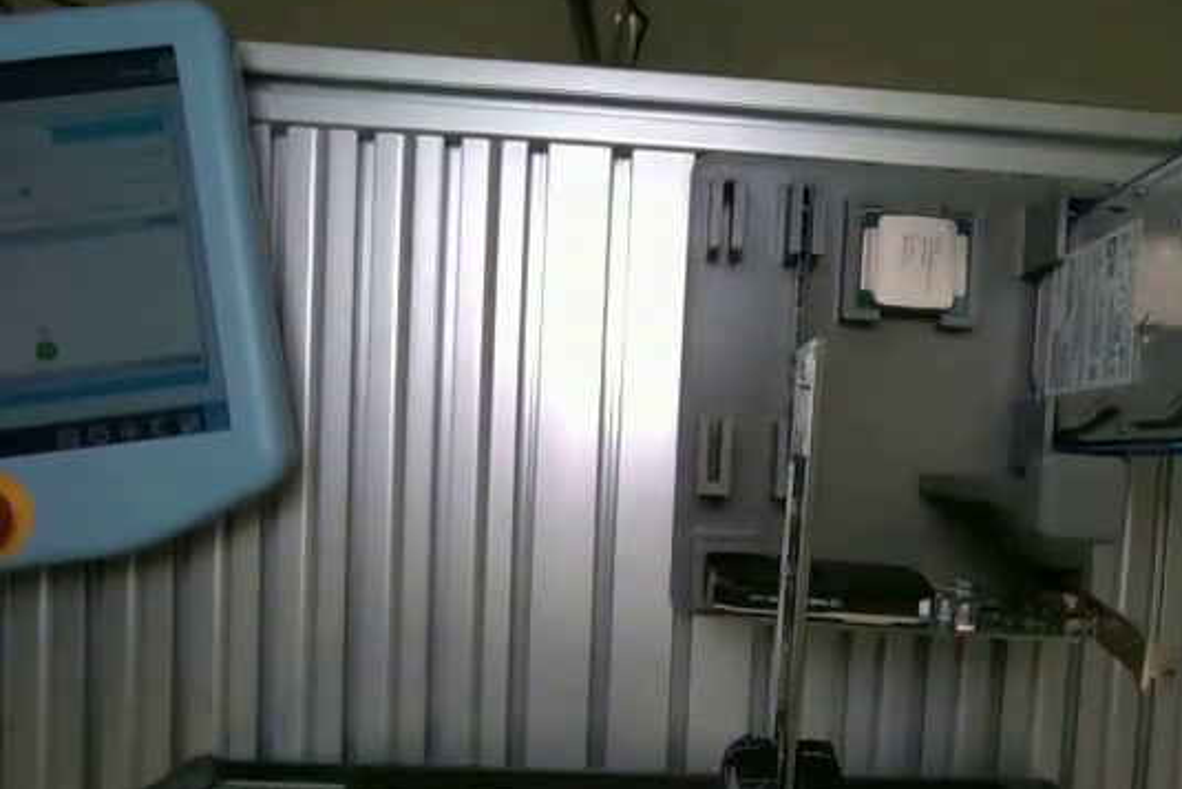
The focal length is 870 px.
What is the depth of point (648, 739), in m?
0.419
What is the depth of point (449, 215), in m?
0.404
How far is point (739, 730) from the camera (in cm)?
42.1
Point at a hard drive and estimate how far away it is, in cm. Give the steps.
Location: (1165, 301)
Opposite edges: (1165, 164), (1165, 443)
Apparent size = 443 − 164 = 279 px
True size ≈ 10.0 cm
Depth = focal length × true size / apparent size = 870 × 10.0 / 279 = 31.2 cm
